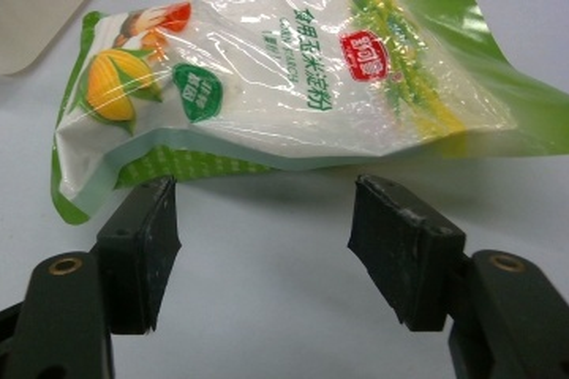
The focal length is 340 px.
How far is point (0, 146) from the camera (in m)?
0.208
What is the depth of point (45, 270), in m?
0.066
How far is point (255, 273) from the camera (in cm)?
14.8
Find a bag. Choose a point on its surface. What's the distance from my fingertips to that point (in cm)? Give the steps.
Where the fingertips would meet: at (273, 209), depth ≈ 11.2 cm
Bag: at (283, 87), depth ≈ 15.1 cm
Forward = object depth − fingertip depth = 15.1 − 11.2 = 3.9 cm
Right of the fingertips ≈ 0.8 cm
Down from the fingertips ≈ -5.1 cm
Straight-line distance = √(forward² + right² + down²) = √(3.9² + 0.8² + (-5.1)²) = 6.5 cm
